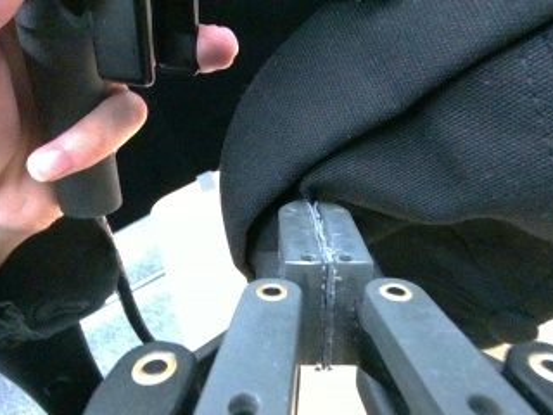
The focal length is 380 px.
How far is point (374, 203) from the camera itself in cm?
12.0

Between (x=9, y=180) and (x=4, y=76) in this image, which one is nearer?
(x=4, y=76)

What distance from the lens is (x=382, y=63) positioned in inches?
4.30

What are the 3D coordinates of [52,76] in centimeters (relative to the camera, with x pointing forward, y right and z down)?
(12.5, -7.5, -4.4)

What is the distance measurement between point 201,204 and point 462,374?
39.2 centimetres

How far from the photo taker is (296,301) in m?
0.065

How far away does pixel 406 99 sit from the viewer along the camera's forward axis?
4.23 inches

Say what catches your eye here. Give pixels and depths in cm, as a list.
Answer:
- cap [448,130]: 10.9 cm

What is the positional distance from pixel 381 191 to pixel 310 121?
3.1cm

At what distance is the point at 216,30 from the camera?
128 mm

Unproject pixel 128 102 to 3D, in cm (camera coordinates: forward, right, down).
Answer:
(13.7, -5.4, -3.8)

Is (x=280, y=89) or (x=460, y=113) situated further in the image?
(x=280, y=89)

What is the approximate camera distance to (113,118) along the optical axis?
0.134m

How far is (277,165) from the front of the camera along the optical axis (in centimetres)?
12.2

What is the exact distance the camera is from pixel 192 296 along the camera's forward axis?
0.315m

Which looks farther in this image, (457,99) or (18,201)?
(18,201)

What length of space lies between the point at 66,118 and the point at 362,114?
102 millimetres

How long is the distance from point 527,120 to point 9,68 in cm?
16.2
